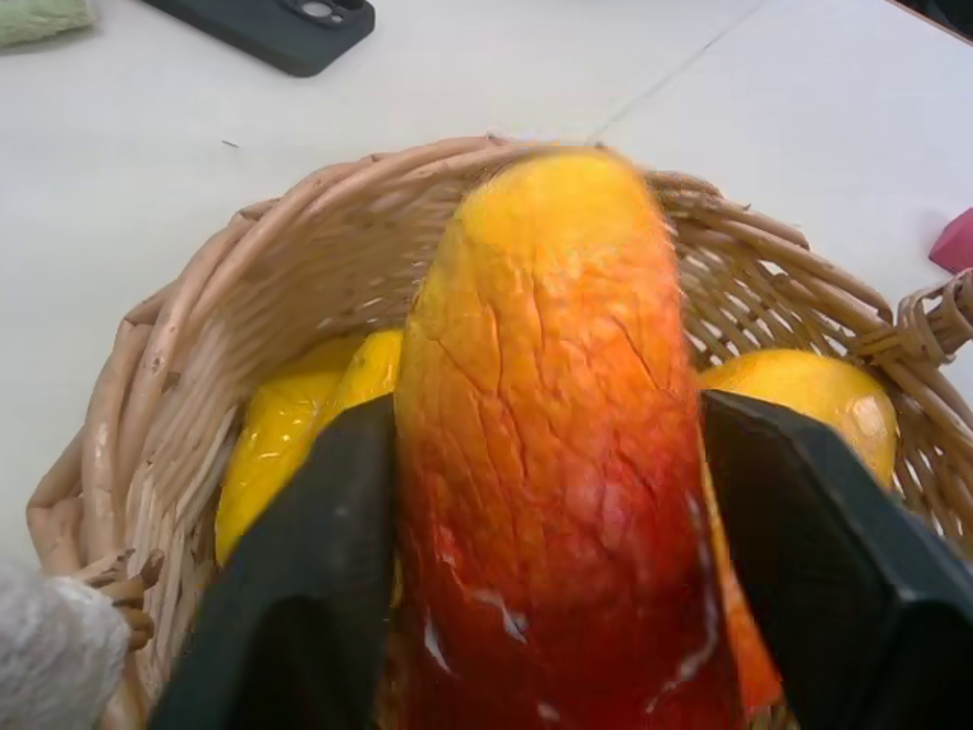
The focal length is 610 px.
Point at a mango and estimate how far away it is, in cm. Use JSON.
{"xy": [555, 441], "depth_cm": 7.3}
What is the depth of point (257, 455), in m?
0.16
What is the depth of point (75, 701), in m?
0.07
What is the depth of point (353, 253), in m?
0.17
